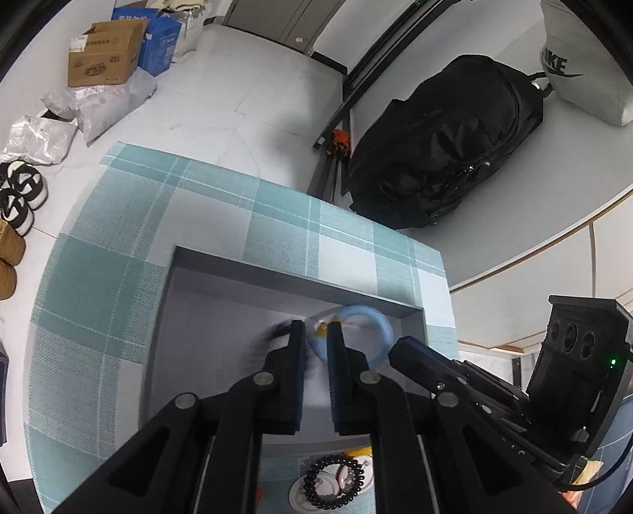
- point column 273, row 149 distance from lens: 0.917 m.
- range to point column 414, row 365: 0.133 m.
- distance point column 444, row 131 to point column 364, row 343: 0.341 m.
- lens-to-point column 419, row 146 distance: 0.375 m.
